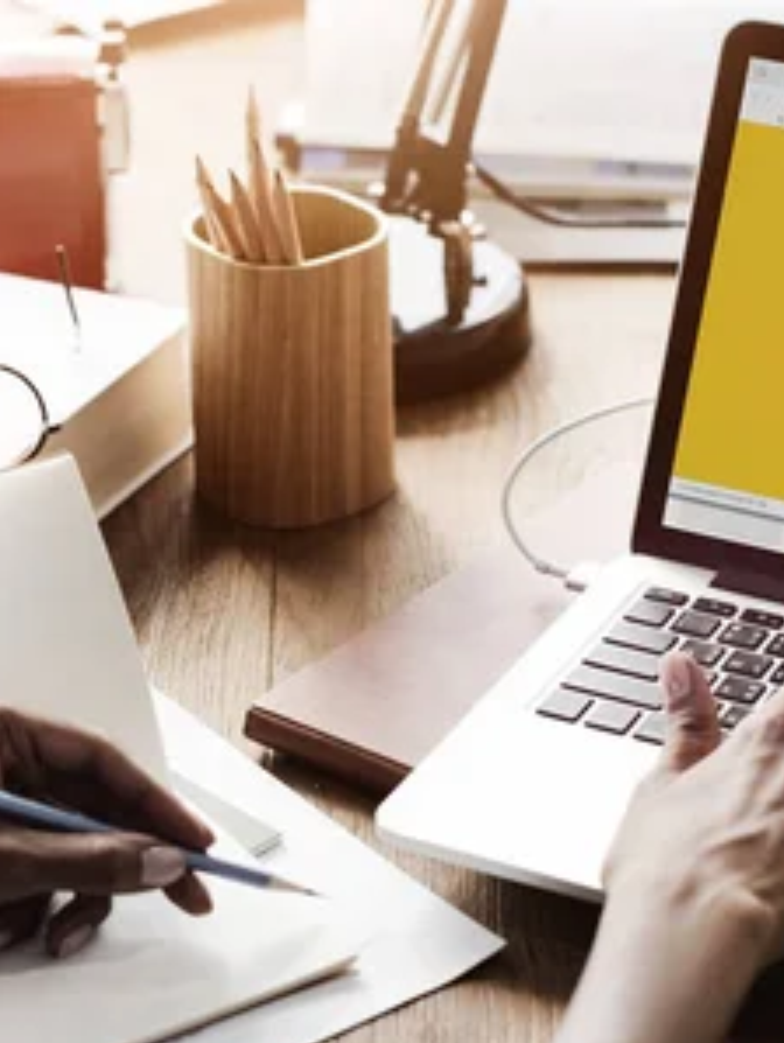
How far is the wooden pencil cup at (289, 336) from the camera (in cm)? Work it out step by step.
Edge pixels: (297, 185), (312, 528)
True size across the line of sight ~ 18.2 cm
Size in pixels = sqrt((312 - 297)**2 + (528 - 185)**2) = 343 px
Focal length ~ 2440 px
Depth = focal length * true size / size in pixels = 2440 * 18.2 / 343 = 129.5 cm
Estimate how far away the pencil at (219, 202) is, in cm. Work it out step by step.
Edge pixels: (198, 155), (248, 262)
True size across the line of sight ~ 6.1 cm
Size in pixels = sqrt((248 - 198)**2 + (262 - 155)**2) = 118 px
Depth = focal length * true size / size in pixels = 2440 * 6.1 / 118 = 126.1 cm
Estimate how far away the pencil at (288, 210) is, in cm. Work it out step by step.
Edge pixels: (276, 169), (295, 265)
True size across the line of sight ~ 5.1 cm
Size in pixels = sqrt((295 - 276)**2 + (265 - 169)**2) = 98 px
Depth = focal length * true size / size in pixels = 2440 * 5.1 / 98 = 127.0 cm
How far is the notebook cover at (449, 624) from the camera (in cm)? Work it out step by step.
Edge pixels: (276, 754), (636, 464)
True size across the line of sight ~ 22.3 cm
Size in pixels = sqrt((636 - 276)**2 + (754 - 464)**2) = 462 px
Depth = focal length * true size / size in pixels = 2440 * 22.3 / 462 = 117.8 cm
